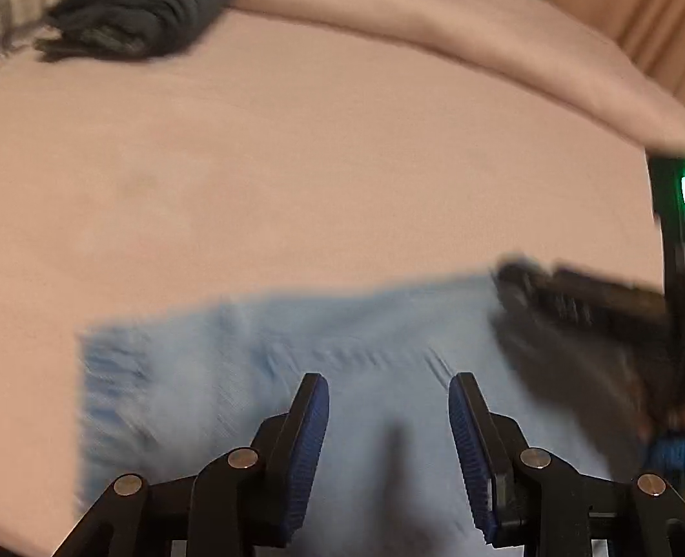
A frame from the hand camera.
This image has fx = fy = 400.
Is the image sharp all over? No, the fabric and the background look blurry, while the near gripper fingers are fairly crisp.
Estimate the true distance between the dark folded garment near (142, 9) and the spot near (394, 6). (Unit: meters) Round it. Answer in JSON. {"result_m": 0.36}
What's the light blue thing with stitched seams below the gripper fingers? A denim garment.
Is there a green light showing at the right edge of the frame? Yes, there is.
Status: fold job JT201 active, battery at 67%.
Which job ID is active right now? The active job is JT201.
